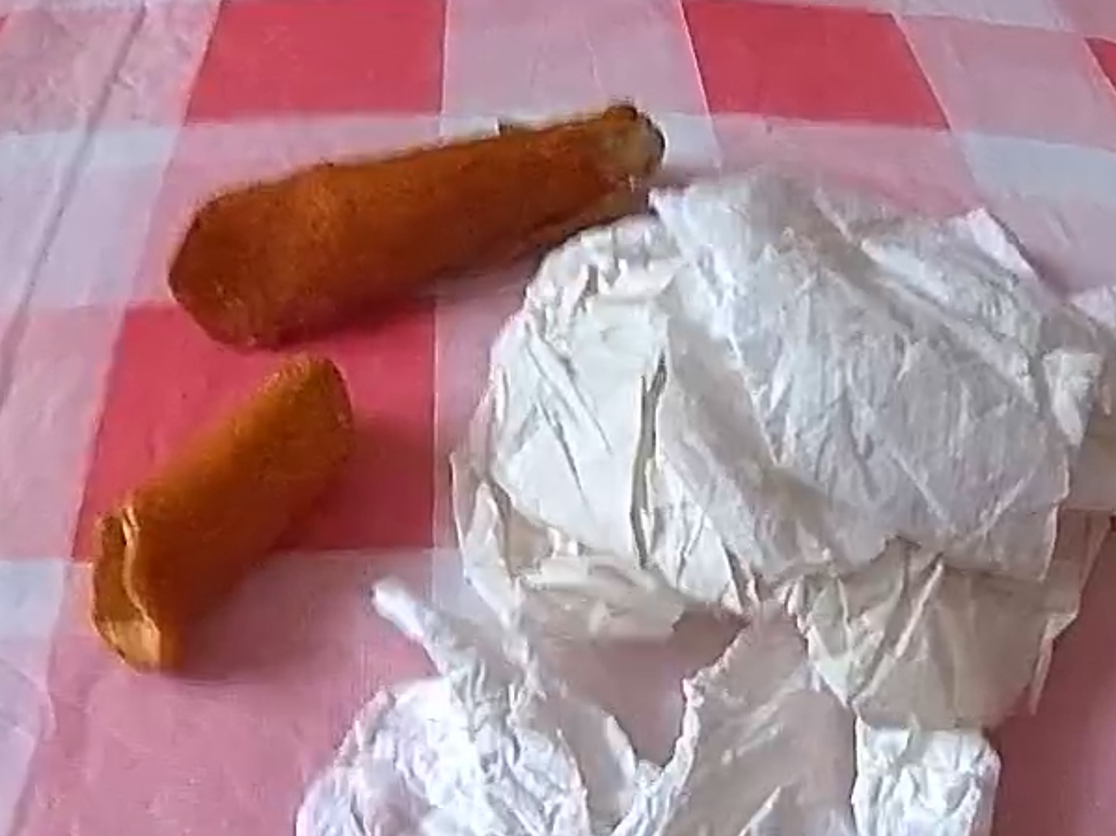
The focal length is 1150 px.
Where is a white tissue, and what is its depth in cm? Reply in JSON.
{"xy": [835, 425], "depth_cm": 13.2}
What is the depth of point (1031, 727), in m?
0.16
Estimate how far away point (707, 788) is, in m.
0.13
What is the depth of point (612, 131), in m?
0.20
